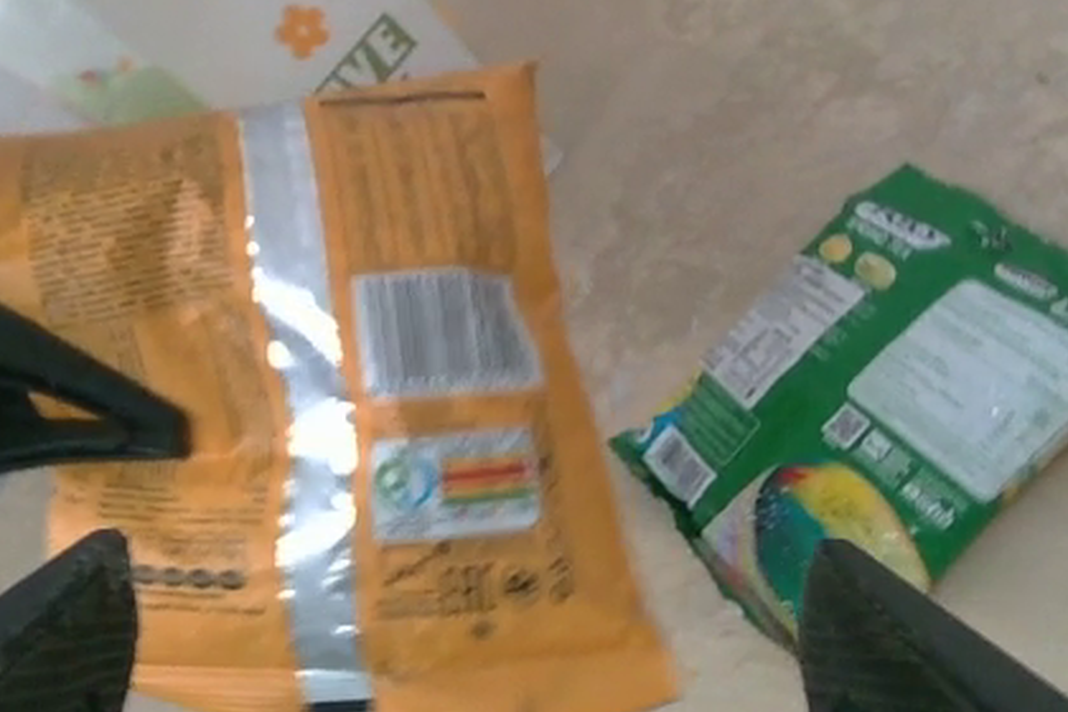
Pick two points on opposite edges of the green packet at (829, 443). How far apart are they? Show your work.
Physical span ≈ 16.2 cm
Edges: (702, 552), (1060, 247)
Span in the image = sqrt((1060 - 702)^2 + (552 - 247)^2) = 470 px
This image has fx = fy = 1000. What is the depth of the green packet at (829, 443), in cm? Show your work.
Distance from the camera = focal length * physical span / span in the image = 1000 * 16.2 / 470 = 34.5 cm
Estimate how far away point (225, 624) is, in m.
0.23
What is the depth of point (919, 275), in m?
0.35
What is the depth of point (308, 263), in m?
0.23
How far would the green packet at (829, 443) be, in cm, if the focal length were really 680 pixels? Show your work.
Distance from the camera = focal length * physical span / span in the image = 680 * 16.2 / 470 = 23.4 cm
